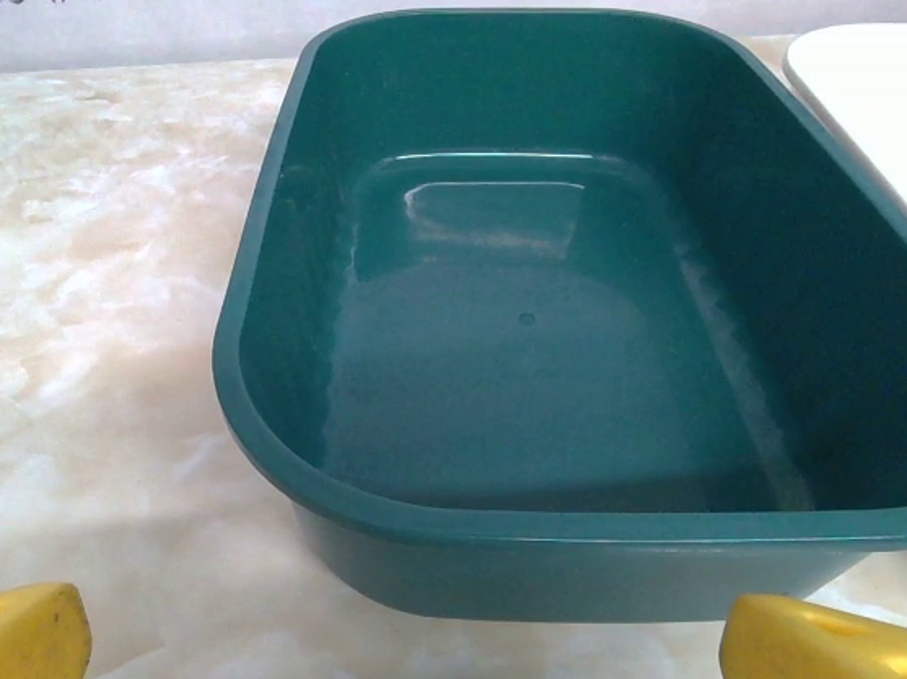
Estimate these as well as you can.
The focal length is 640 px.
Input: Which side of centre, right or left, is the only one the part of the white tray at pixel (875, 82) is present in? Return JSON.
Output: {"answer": "right"}
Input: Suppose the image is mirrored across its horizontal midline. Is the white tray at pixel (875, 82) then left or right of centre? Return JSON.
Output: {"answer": "right"}
